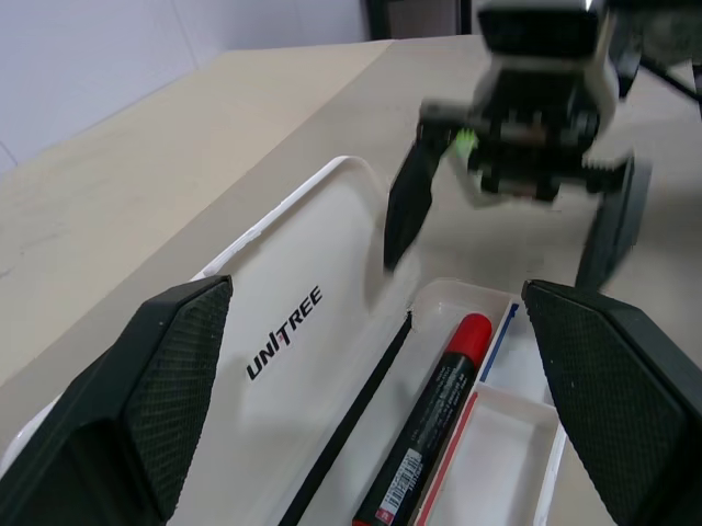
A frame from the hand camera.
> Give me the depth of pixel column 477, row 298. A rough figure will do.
About 24cm
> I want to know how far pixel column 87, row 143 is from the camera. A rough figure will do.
About 59cm
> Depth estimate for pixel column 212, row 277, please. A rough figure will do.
About 10cm
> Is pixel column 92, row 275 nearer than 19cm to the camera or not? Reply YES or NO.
NO
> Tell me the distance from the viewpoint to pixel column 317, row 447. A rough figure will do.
About 19cm
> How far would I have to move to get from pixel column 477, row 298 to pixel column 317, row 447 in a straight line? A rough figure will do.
About 12cm
